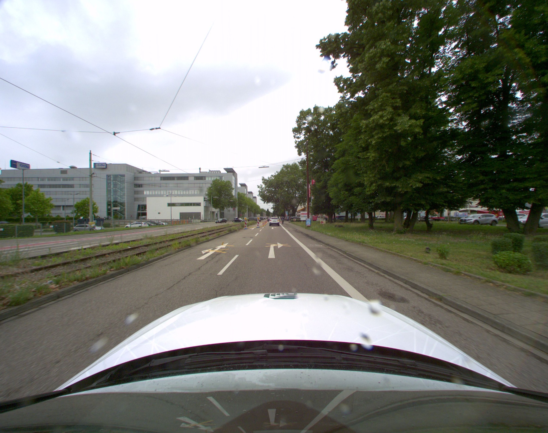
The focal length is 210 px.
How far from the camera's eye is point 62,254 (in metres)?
9.41

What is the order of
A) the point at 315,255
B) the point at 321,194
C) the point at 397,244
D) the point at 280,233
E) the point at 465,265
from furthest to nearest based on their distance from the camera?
the point at 321,194 → the point at 280,233 → the point at 397,244 → the point at 315,255 → the point at 465,265

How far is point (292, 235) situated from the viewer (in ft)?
59.0

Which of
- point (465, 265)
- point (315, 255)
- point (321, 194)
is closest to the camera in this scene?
point (465, 265)

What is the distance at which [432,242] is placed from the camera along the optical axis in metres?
11.6

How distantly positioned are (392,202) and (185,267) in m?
15.8

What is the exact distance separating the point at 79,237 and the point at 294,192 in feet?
182

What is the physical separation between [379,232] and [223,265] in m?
15.0

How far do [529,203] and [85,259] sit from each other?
22897 mm

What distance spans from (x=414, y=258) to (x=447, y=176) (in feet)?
43.7

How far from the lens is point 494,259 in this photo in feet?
17.5

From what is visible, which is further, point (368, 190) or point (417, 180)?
point (368, 190)

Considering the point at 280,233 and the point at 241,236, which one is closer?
the point at 241,236

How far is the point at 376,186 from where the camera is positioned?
18.0 metres

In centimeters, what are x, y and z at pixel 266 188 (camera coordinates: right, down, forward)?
(-432, -994, 7795)

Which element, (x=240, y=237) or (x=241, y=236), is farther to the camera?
(x=241, y=236)

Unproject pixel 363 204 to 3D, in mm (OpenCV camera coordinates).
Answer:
(7666, -961, 18258)

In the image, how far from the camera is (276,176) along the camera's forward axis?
74.3 metres

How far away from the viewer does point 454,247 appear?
9.59 meters

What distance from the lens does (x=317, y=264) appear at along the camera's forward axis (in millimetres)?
6805

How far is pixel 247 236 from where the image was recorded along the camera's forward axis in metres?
17.5

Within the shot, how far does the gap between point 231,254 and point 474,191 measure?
16.4 meters

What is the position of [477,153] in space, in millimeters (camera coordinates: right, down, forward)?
(14126, -4319, 14493)
